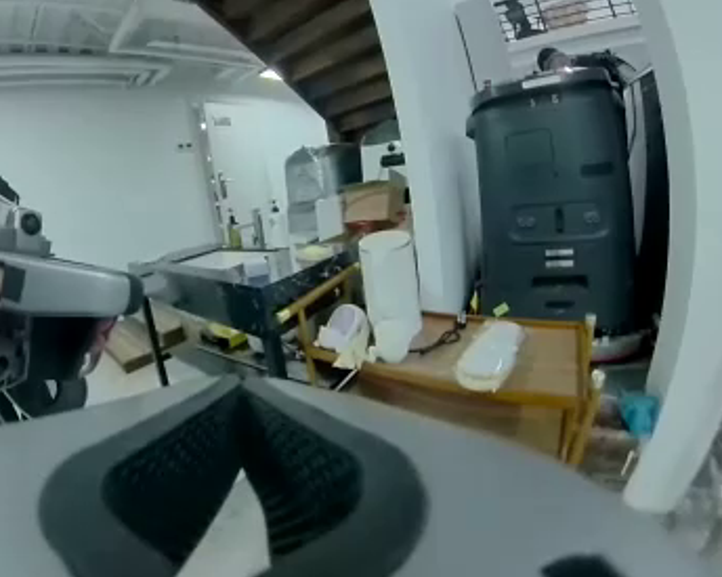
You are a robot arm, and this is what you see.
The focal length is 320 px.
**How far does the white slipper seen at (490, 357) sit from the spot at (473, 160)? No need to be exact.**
Approx. 138 centimeters.

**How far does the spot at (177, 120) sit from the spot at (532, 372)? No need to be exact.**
Approx. 373 centimeters.

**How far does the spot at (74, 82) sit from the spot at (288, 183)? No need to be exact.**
Approx. 236 centimeters.

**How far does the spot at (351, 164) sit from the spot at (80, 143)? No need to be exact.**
Approx. 256 centimeters.

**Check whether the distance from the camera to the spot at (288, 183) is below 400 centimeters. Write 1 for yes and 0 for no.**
1

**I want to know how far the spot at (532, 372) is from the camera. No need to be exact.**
Approx. 68 centimeters.

